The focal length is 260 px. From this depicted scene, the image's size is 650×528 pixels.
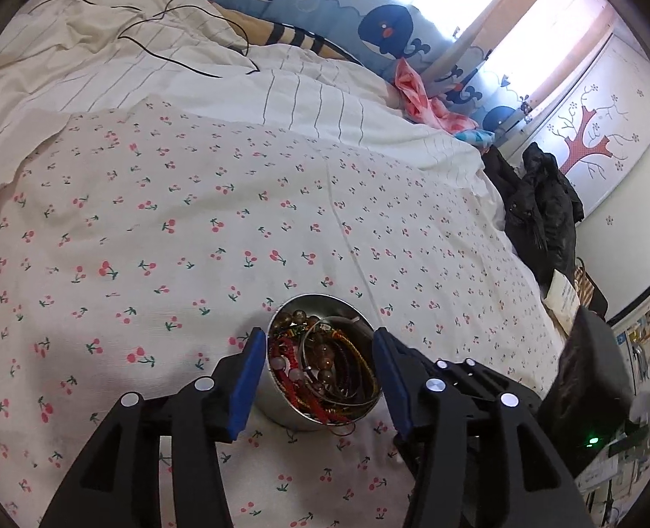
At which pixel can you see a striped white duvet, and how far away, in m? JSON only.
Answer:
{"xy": [276, 97], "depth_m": 0.416}

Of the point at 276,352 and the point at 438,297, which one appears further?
the point at 438,297

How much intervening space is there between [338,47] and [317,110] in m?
0.51

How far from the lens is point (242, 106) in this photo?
1.203 ft

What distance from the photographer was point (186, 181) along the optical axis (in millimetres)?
226

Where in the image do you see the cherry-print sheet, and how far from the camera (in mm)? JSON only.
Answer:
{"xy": [191, 229], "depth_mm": 211}

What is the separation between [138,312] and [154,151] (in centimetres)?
19.0

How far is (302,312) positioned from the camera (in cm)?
19.3

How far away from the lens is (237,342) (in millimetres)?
181

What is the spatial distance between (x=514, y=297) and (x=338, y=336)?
0.50m

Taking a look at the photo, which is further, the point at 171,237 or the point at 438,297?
the point at 438,297

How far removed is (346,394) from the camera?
0.17 meters

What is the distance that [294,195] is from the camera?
0.991 feet

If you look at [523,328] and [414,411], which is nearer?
[414,411]

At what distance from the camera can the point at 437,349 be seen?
27.0 cm

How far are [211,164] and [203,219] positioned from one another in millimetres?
73

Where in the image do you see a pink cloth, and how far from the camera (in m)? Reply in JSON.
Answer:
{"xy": [417, 97], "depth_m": 0.713}

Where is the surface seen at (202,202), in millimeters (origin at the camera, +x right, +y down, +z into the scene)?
(-115, -58, 226)

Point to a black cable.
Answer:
(170, 59)

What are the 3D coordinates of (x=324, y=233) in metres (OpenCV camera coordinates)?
(-0.001, -0.034, 0.292)

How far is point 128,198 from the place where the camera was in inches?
7.37

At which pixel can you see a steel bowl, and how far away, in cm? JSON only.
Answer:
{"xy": [295, 416], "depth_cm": 13.9}

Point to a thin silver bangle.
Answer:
[340,401]
